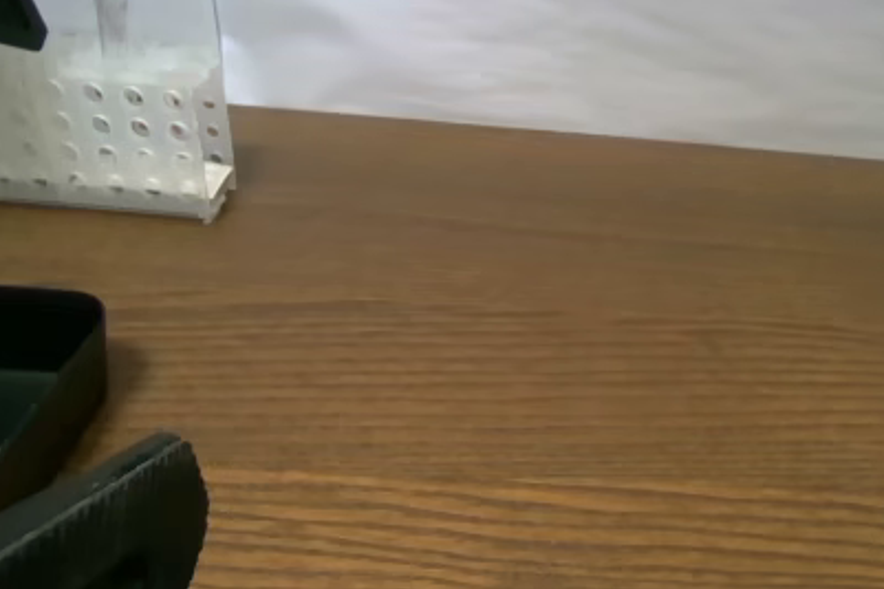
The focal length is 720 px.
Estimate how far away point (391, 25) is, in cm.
57.8
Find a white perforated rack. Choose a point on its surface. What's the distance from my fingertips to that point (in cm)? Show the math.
Where the fingertips would meet: pixel (555, 474), depth: about 9.8 cm
White perforated rack: pixel (73, 129), depth: about 41.4 cm
Forward = object depth - fingertip depth = 41.4 - 9.8 = 31.6 cm
Right of the fingertips: about -27.8 cm
Down from the fingertips: about -10.5 cm
Distance = sqrt(forward^2 + right^2 + down^2) = sqrt(31.6^2 + (-27.8)^2 + (-10.5)^2) = 43.4 cm
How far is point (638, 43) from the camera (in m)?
0.593
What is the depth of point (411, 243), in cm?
45.4
